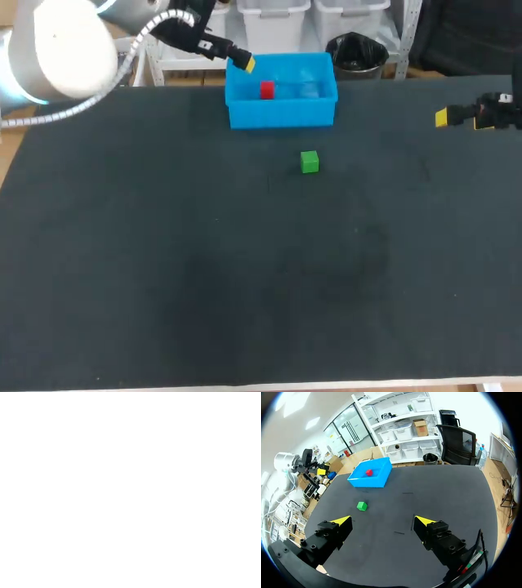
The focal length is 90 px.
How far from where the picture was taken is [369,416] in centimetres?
240.7

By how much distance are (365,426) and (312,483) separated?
287.4 centimetres

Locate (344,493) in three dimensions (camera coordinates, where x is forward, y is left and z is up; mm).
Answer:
(521, 276, -38)

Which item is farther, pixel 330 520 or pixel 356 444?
pixel 356 444

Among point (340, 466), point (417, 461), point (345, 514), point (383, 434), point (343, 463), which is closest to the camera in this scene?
point (345, 514)

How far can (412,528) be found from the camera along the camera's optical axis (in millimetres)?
242

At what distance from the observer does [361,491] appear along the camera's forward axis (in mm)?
462

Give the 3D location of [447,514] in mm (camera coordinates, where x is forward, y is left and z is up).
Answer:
(221, -198, -88)

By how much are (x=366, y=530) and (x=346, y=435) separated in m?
4.36

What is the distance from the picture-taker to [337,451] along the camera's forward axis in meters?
4.09

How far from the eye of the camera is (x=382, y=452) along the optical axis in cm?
158.1

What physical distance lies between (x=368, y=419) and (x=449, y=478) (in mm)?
3491

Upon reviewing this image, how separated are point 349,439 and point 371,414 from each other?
168.5cm

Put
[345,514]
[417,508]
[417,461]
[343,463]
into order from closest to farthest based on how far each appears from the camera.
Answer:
[417,508], [345,514], [417,461], [343,463]

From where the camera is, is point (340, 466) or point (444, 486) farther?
point (340, 466)

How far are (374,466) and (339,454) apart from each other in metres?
4.82

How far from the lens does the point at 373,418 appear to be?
8.046 feet

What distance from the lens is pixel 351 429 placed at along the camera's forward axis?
300.7 cm

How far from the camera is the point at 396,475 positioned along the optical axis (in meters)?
0.45

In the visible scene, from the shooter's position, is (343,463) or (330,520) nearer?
(330,520)

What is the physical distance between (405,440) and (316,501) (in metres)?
3.27

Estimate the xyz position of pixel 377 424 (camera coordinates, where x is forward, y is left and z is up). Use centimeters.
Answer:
(115.1, 15.6, 103.2)

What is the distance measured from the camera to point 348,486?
1.799 ft
